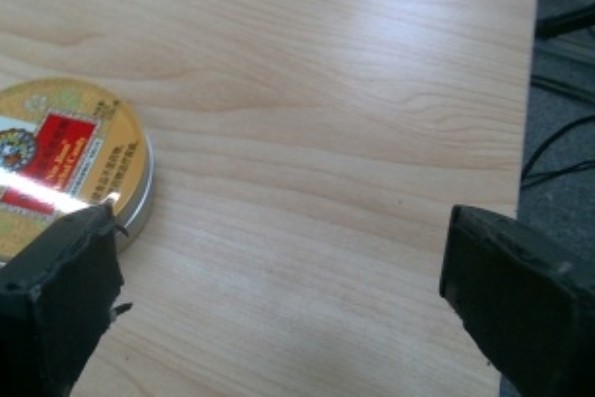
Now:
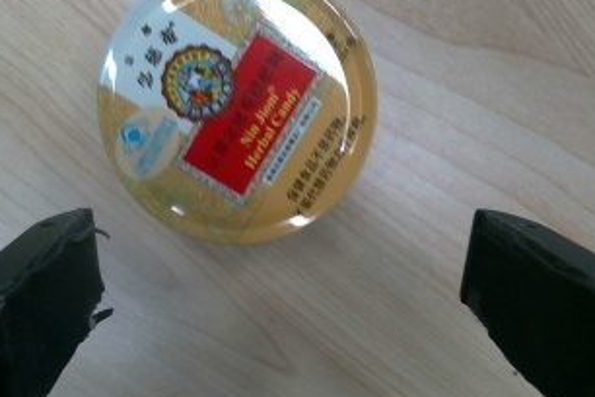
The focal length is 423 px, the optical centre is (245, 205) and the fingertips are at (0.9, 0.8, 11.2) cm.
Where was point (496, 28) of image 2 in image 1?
[246, 96]
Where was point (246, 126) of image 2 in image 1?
[49, 168]
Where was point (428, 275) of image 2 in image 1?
[267, 273]
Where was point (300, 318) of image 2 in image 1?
[156, 347]
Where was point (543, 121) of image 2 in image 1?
[307, 139]
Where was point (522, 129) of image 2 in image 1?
[294, 147]
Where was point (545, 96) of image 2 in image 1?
[300, 124]
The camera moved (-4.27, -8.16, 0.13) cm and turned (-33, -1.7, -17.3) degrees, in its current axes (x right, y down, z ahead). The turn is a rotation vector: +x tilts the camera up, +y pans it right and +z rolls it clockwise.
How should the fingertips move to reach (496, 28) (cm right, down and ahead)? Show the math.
In image 1: (246, 96)
Lens distortion: small
Without the rotation = (246, 96) rotated by (33, 1.7, 17.3) degrees = (356, -240)
Shift in y = -240 − 28 = -268 px
Pixels from centre = -240 − 205 = -445 px
Depth = (focal length × move down − pixels from centre × move ahead) ÷ shift = (423 × (-8.16) − (-445) × 0.13) ÷ (-268) = (-3451.68 − (-57.85)) ÷ (-268) = -3393.83 ÷ (-268) = 12.7 cm
Right of the camera = (x − centre x) × depth ÷ focal length = (496 − 245) × 12.7 ÷ 423 = 7.5 cm
Down from the camera = (y − centre y) × depth ÷ focal length = (28 − 205) × 12.7 ÷ 423 = -5.3 cm
From the fingertips = (right, down, depth) − fingertips = (7.5, -5.3, 12.7) − (0.9, 0.8, 11.2) = (6.6, -6.1, 1.5) cm
Between the fingers? no
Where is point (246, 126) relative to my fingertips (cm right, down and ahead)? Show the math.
In image 1: (49, 168)
Lens distortion: small
Without the rotation = (49, 168) rotated by (33, 1.7, 17.3) degrees = (75, -201)
Shift in y = -201 − 126 = -327 px
Pixels from centre = -201 − 205 = -406 px
Depth = (focal length × move down − pixels from centre × move ahead) ÷ shift = (423 × (-8.16) − (-406) × 0.13) ÷ (-327) = (-3451.68 − (-52.78)) ÷ (-327) = -3398.9 ÷ (-327) = 10.4 cm
Right of the camera = (x − centre x) × depth ÷ focal length = (246 − 245) × 10.4 ÷ 423 = 0.0 cm
Down from the camera = (y − centre y) × depth ÷ focal length = (126 − 205) × 10.4 ÷ 423 = -1.9 cm
From the fingertips = (right, down, depth) − fingertips = (0.0, -1.9, 10.4) − (0.9, 0.8, 11.2) = (-0.9, -2.7, -0.8) cm
Between the fingers? no
